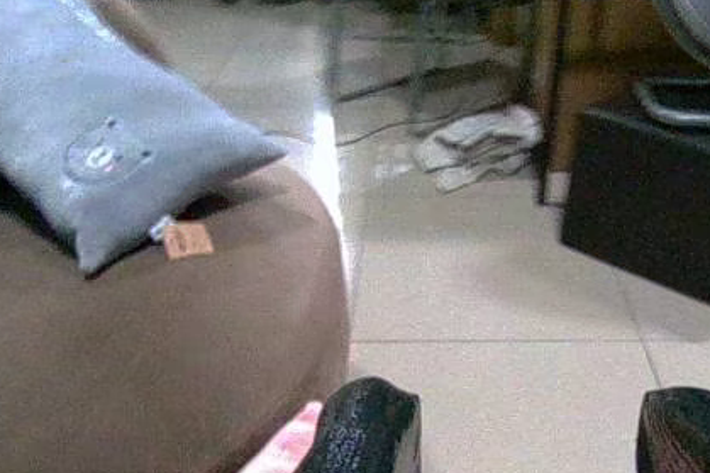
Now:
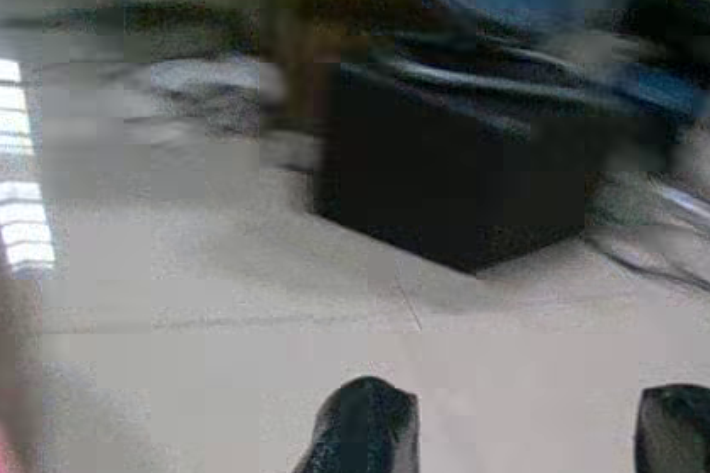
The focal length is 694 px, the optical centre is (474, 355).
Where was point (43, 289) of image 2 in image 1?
[358, 307]
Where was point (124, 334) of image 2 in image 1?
[413, 346]
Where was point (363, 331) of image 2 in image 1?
[608, 355]
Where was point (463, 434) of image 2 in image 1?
hidden
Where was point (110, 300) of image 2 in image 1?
[405, 318]
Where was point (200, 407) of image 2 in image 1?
[465, 410]
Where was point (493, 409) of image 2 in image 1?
out of view
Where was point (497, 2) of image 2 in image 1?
out of view
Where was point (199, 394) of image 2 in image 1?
[465, 399]
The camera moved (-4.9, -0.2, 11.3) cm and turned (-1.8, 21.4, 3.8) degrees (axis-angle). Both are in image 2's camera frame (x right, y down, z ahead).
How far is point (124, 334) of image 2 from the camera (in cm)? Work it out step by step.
Same point in image 1: (413, 346)
Lens distortion: small
With the camera's turn undone = (413, 346) rotated by (1.8, -21.4, -3.8) degrees = (128, 336)
Disparity in x = 128 - 124 = 4 px, too small to triangulate
Depth ≈ 100.0 cm
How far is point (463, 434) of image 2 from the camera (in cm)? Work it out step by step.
Same point in image 1: hidden, so can't triangulate
Depth ≈ 100.9 cm
